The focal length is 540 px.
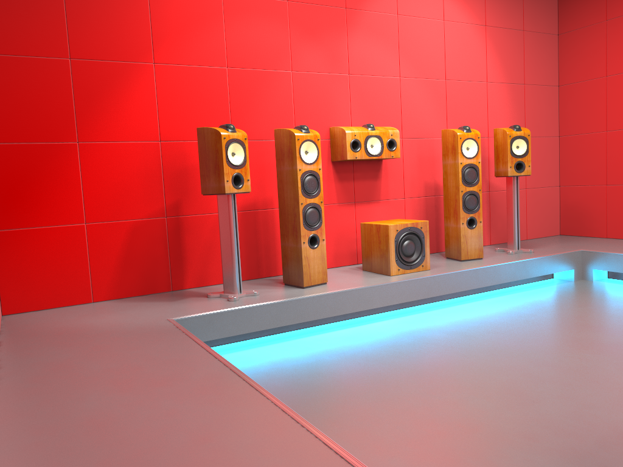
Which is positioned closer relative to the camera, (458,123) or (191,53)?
(191,53)

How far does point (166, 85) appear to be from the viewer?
3537 mm

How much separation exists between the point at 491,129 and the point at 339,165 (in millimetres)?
1688

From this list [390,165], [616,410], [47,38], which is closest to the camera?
[616,410]

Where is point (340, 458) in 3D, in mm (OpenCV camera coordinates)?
(72, 557, 1337)

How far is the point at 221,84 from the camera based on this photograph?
146 inches

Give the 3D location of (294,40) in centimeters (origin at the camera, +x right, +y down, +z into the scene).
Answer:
(-12, -142, 397)

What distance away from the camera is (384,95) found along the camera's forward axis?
14.4ft

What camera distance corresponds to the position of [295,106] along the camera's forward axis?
13.1ft

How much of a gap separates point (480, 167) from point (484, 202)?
2.87ft

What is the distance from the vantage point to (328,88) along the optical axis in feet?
13.5

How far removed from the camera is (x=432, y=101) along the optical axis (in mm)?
4627

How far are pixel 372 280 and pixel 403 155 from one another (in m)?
1.34

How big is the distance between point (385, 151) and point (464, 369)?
2.02 meters

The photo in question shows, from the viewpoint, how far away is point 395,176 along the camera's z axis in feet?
14.7

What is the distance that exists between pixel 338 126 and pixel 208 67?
104 centimetres

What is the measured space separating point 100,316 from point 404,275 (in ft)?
6.48

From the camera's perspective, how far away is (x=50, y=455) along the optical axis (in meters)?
1.43

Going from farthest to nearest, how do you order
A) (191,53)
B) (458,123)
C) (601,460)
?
(458,123) > (191,53) > (601,460)

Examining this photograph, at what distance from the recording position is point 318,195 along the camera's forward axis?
3522mm

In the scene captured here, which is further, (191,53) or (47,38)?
(191,53)

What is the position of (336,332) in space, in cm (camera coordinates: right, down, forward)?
(16, 61, 334)

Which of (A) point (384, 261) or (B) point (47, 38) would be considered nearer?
(B) point (47, 38)
